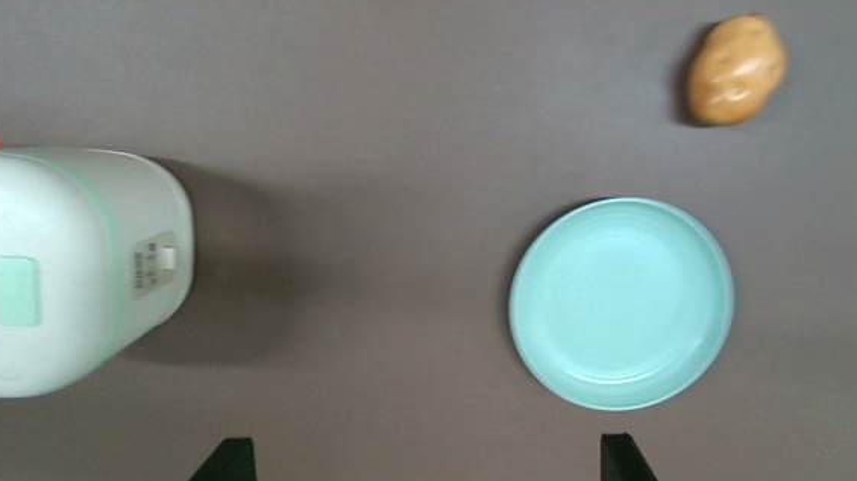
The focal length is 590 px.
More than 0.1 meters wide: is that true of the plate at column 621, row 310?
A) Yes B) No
A) Yes
